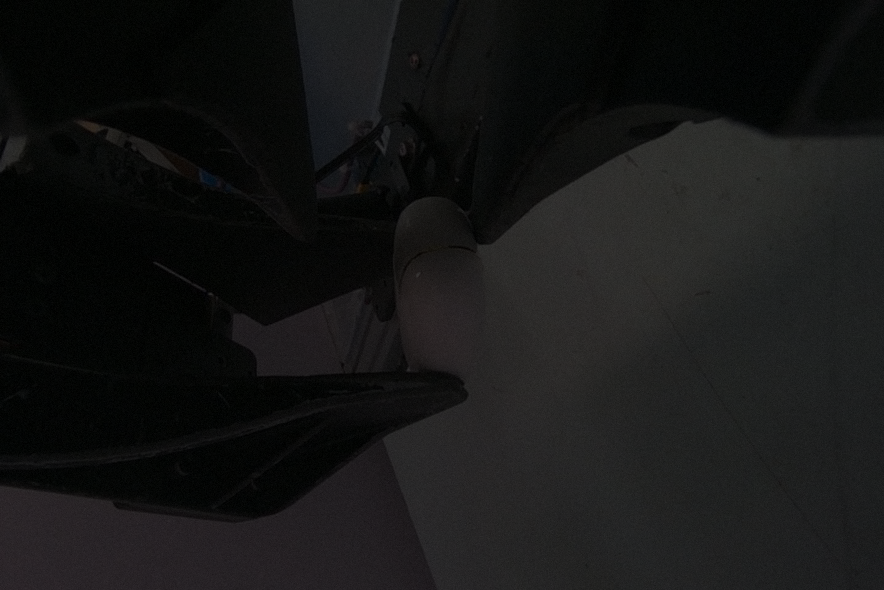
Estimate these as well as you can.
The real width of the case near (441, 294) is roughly 23mm.
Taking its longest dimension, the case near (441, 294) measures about 47mm.
